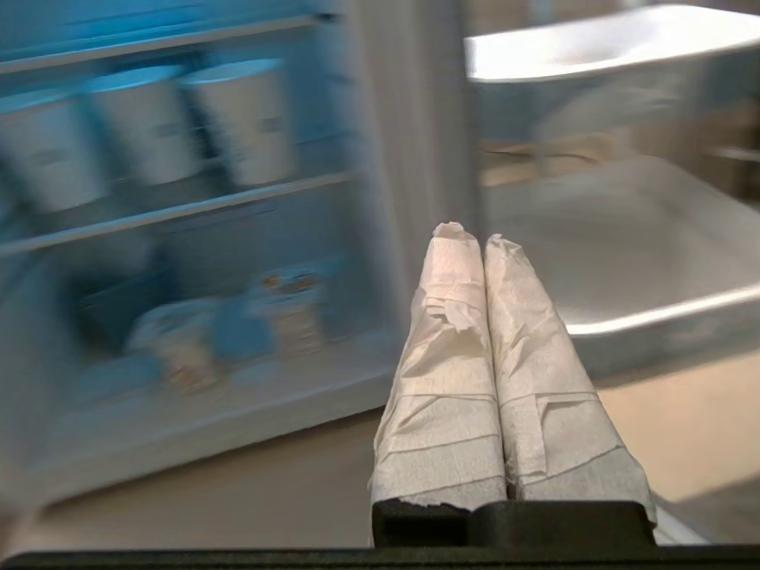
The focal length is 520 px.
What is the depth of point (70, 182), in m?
0.441
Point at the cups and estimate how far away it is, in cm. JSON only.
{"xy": [244, 119], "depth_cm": 41.2}
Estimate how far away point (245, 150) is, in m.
0.428
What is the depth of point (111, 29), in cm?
43.8
